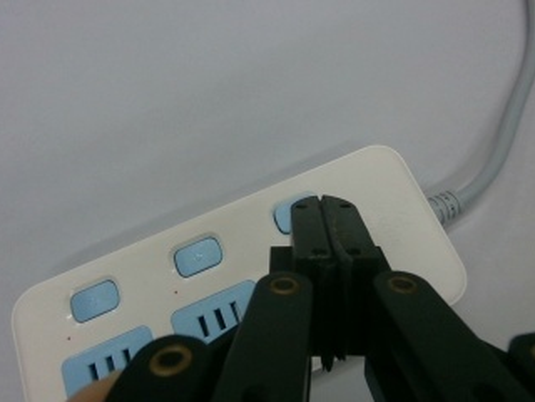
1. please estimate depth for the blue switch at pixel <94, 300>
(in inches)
approximately 5.4 in
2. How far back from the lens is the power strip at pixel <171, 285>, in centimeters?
approximately 13.8 cm
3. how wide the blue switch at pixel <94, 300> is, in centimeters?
approximately 1.1 cm
